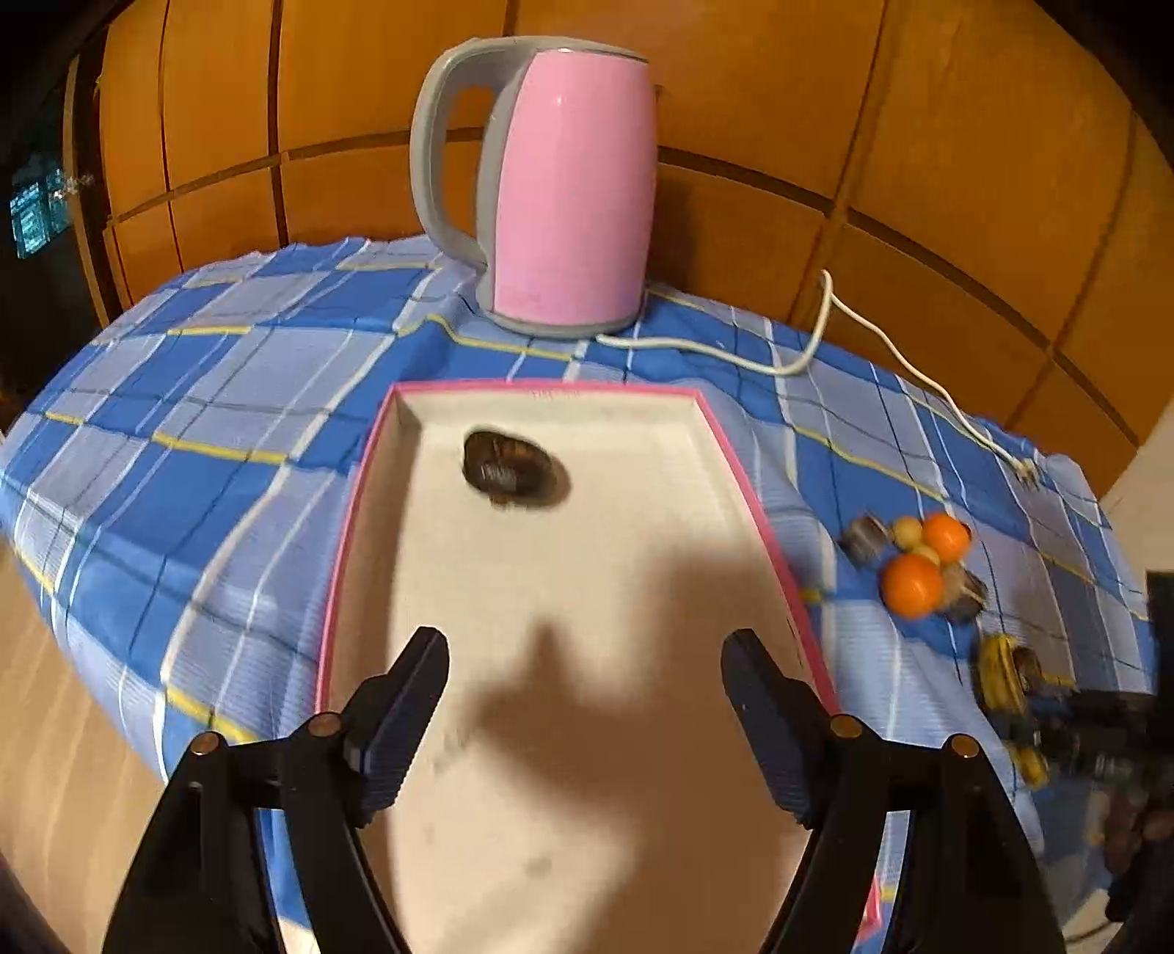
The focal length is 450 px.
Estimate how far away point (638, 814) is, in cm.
13.9
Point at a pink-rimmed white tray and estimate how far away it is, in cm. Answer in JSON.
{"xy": [740, 476], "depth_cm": 22.6}
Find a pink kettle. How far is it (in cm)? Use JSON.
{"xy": [566, 191], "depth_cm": 25.0}
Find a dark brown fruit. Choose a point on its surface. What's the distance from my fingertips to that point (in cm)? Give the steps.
Where the fingertips would meet: at (583, 629), depth ~ 13.1 cm
Dark brown fruit: at (508, 467), depth ~ 20.4 cm
Forward = object depth - fingertip depth = 20.4 - 13.1 = 7.3 cm
Right of the fingertips ~ -3.4 cm
Down from the fingertips ~ -5.5 cm
Distance = sqrt(forward**2 + right**2 + down**2) = sqrt(7.3**2 + (-3.4)**2 + (-5.5)**2) = 9.8 cm
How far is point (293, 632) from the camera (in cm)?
16.2
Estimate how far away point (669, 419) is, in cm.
27.2
